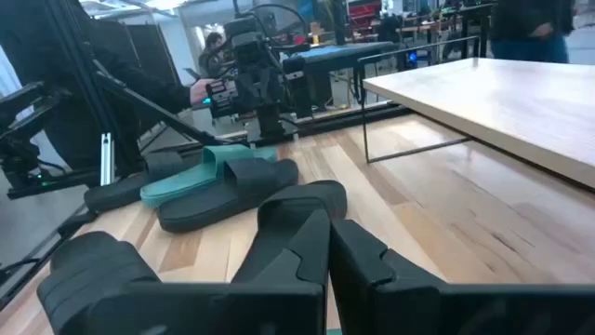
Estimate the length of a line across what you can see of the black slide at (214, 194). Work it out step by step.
Real size ≈ 23.3 cm
Edges: (158, 216), (295, 163)
Apparent size = √((295 − 158)² + (216 − 163)²) = 147 px
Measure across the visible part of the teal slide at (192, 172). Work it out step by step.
Real size ≈ 20.7 cm
Edges: (141, 192), (250, 150)
Apparent size = √((250 − 141)² + (192 − 150)²) = 117 px
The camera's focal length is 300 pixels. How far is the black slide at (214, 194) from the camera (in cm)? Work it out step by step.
Depth = focal length × real size / apparent size = 300 × 23.3 / 147 = 47.6 cm
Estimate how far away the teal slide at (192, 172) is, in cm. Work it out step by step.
Depth = focal length × real size / apparent size = 300 × 20.7 / 117 = 53.1 cm
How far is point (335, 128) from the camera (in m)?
0.763
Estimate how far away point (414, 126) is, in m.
0.690
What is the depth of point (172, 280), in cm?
35.4
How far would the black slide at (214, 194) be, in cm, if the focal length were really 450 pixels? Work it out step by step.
Depth = focal length × real size / apparent size = 450 × 23.3 / 147 = 71.3 cm
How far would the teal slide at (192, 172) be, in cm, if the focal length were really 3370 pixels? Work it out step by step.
Depth = focal length × real size / apparent size = 3370 × 20.7 / 117 = 596.2 cm
